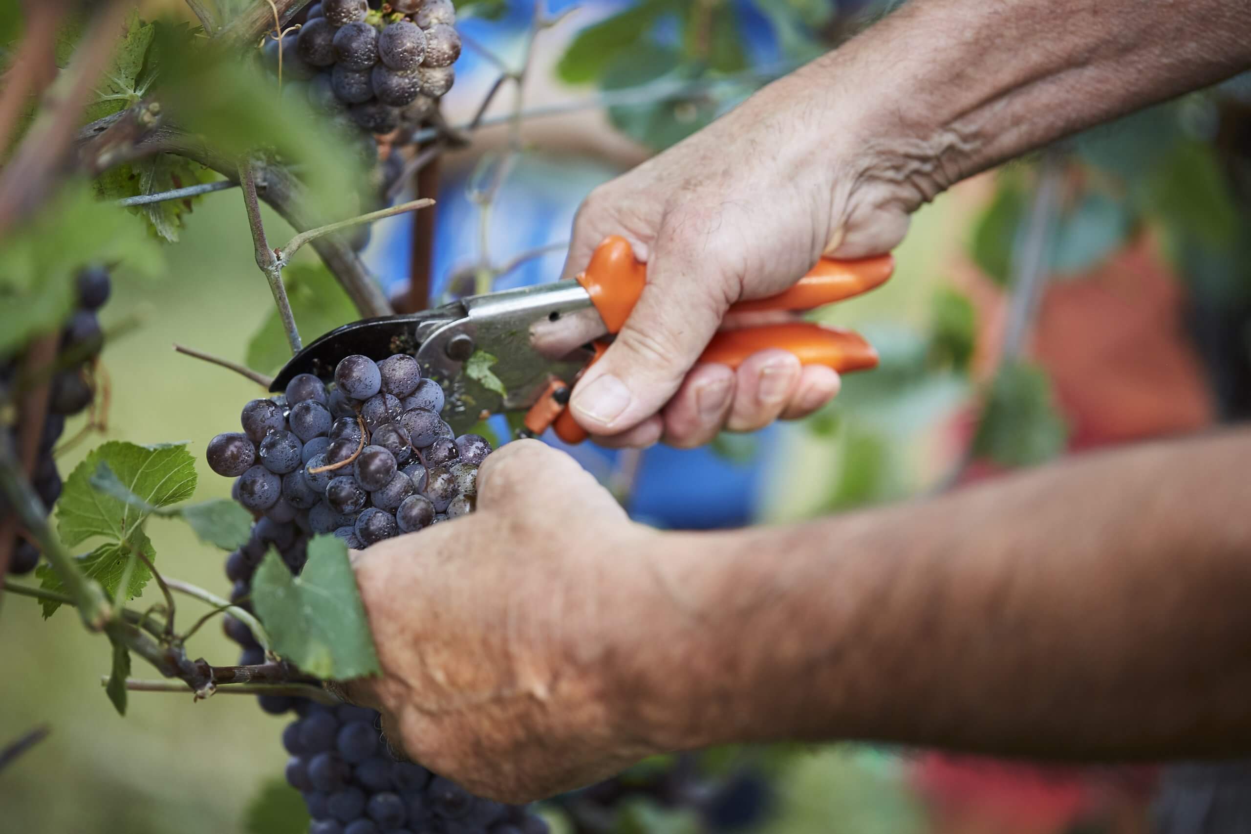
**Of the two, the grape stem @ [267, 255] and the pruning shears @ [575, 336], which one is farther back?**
The pruning shears.

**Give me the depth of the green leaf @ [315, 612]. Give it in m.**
Roughly 0.410 metres.

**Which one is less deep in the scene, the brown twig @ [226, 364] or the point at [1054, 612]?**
The point at [1054, 612].

